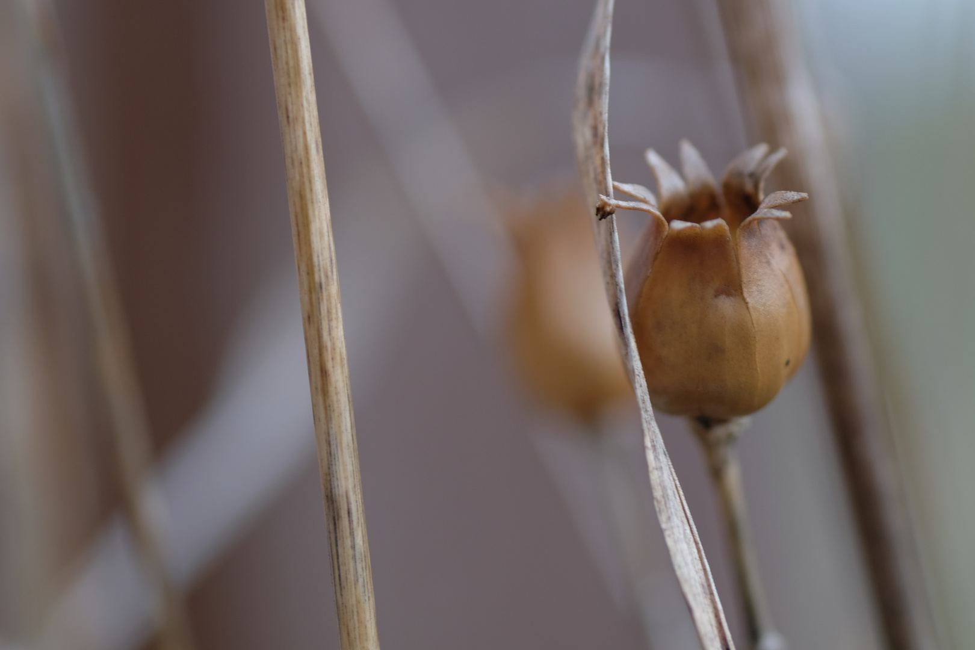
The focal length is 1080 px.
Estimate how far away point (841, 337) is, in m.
0.081
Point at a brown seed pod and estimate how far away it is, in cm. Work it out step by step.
Position in the image: (717, 286)
Edges: (685, 140), (723, 417)
Size in the image = sqrt((723 - 685)^2 + (417 - 140)^2) = 280 px
True size: about 1.5 cm
Distance from the camera = focal length * true size / size in the image = 1080 * 1.5 / 280 = 5.8 cm
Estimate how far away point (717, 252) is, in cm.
5.7
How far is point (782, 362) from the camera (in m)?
0.059
